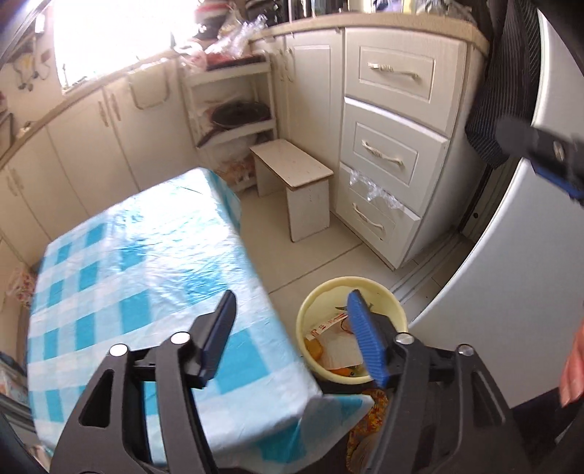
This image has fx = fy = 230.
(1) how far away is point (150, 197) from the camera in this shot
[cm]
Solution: Maybe 40.8 cm.
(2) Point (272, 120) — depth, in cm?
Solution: Estimated at 92.8 cm.
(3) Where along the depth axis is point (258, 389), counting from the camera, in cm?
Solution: Looks like 17.1 cm.
